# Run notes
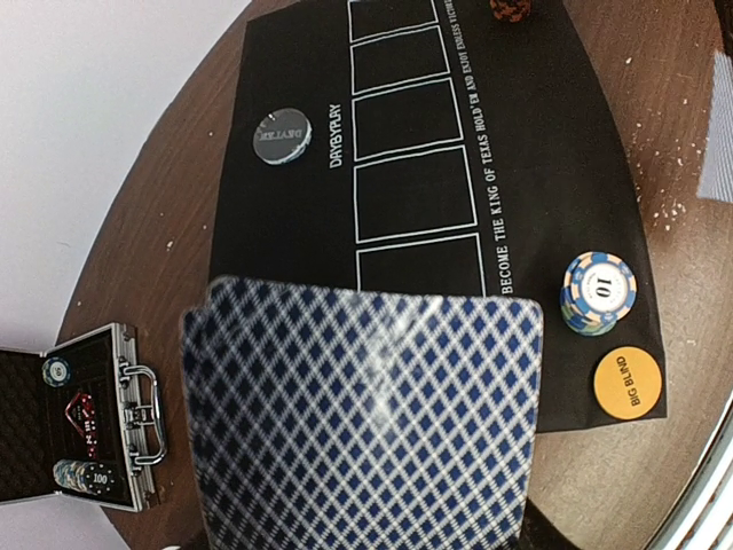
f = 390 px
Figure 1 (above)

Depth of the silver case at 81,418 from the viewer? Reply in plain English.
Looks like 37.3 cm.
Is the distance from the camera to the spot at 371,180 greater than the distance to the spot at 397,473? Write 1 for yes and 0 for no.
1
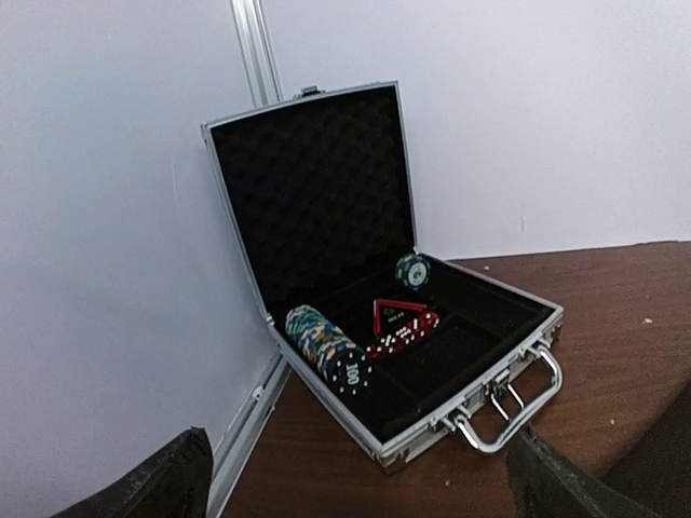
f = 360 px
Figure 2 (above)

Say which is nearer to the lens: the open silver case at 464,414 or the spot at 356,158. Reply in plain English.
Should be the open silver case at 464,414.
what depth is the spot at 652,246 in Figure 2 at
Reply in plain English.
Somewhere near 39.3 cm.
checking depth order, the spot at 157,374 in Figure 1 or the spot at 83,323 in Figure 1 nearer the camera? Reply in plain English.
The spot at 157,374 in Figure 1 is nearer.
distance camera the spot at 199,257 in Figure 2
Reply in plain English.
Depth: 32.7 cm.
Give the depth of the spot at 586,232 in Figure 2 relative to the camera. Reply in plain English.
About 43.3 cm.
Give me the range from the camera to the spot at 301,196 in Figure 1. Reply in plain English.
Depth: 33.1 cm.
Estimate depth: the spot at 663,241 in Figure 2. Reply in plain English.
Estimated at 39.8 cm.
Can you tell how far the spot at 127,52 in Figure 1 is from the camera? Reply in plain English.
It's roughly 36.5 cm from the lens.
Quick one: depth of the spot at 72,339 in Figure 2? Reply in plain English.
18.7 cm, roughly.
